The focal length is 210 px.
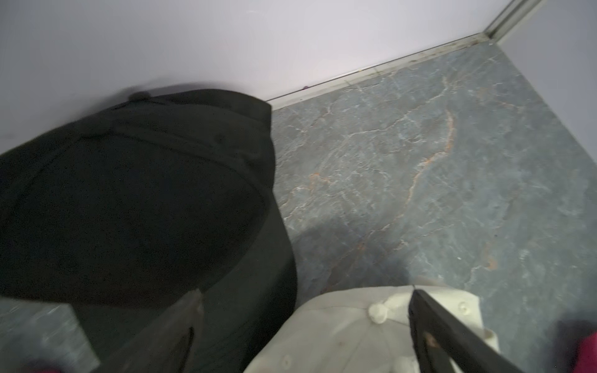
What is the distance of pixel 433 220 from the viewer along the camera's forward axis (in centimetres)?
28.2

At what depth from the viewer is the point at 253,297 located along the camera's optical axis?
0.197m

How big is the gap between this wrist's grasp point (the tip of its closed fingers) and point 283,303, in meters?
0.130

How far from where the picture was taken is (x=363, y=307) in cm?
16.5

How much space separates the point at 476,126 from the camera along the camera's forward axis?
34.6cm

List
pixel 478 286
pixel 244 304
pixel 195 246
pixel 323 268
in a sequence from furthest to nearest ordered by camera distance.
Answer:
pixel 478 286
pixel 323 268
pixel 244 304
pixel 195 246

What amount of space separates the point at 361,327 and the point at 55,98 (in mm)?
323

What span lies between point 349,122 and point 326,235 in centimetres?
15.8

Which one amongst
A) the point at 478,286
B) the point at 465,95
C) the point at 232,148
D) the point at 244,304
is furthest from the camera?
the point at 465,95

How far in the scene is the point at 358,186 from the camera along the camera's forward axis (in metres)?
0.280

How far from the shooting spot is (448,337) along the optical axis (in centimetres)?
7.1

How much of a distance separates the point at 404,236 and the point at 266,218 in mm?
178

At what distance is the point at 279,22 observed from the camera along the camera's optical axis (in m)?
0.229

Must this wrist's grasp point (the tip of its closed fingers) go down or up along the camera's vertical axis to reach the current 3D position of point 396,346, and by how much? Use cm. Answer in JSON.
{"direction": "down", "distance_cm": 5.3}

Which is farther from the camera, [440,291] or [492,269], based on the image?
[492,269]

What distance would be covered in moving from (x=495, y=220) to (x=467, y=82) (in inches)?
9.14

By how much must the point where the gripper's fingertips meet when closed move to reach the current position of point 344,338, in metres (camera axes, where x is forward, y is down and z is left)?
(0.059, 0.057, -0.032)

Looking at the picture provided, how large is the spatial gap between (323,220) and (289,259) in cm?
6.3

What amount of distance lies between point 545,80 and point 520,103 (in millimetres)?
87

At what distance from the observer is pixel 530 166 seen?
0.338 meters

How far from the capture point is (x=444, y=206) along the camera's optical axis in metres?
0.290

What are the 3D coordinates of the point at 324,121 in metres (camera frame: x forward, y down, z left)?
(0.302, -0.085, -0.034)

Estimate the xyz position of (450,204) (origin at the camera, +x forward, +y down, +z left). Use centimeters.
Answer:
(29.3, 2.8, -20.9)

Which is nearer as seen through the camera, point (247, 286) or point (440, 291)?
point (440, 291)

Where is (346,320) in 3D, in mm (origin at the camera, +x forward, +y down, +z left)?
(162, 99, -35)

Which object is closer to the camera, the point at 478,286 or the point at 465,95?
the point at 478,286

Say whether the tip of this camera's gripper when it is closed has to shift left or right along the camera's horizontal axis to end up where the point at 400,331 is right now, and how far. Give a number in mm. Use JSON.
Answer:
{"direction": "right", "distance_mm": 71}
